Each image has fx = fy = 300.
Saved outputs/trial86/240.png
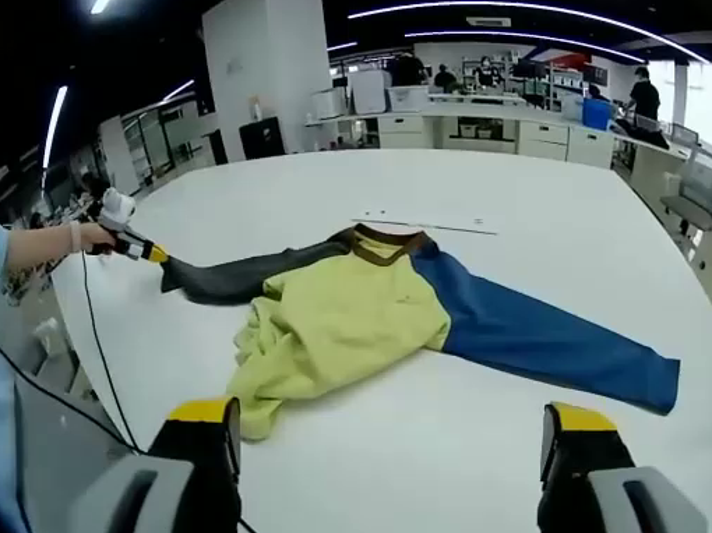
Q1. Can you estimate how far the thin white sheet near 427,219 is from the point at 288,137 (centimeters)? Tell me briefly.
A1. roughly 253 cm

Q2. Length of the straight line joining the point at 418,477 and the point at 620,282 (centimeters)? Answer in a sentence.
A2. I'd say 41 cm.

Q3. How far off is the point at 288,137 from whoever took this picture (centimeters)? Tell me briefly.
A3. Estimated at 265 cm.

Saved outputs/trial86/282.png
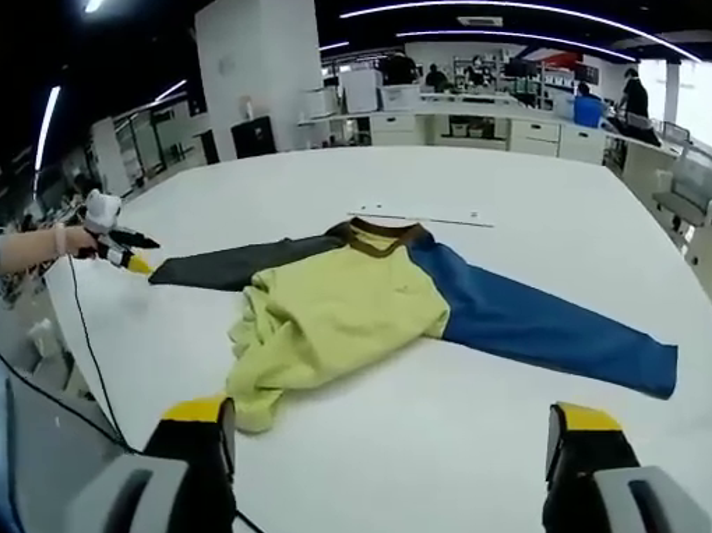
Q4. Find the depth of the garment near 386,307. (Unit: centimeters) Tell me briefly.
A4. Maybe 33 cm.

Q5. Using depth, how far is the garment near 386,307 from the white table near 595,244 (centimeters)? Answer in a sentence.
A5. I'd say 40 cm.

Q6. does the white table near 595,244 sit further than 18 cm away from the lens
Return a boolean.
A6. True

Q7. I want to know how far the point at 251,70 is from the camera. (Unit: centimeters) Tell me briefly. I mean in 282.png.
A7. About 229 cm.

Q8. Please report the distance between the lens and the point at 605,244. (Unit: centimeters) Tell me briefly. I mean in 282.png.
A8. Roughly 39 cm from the viewpoint.

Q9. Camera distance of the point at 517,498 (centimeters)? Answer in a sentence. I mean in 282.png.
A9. Its depth is about 15 cm.

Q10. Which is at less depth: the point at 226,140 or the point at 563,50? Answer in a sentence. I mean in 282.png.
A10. That's the point at 226,140.

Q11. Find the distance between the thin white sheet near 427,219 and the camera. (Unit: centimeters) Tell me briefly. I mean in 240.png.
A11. 56 cm.

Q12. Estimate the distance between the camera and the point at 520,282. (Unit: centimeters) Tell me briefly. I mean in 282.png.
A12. Roughly 36 cm.

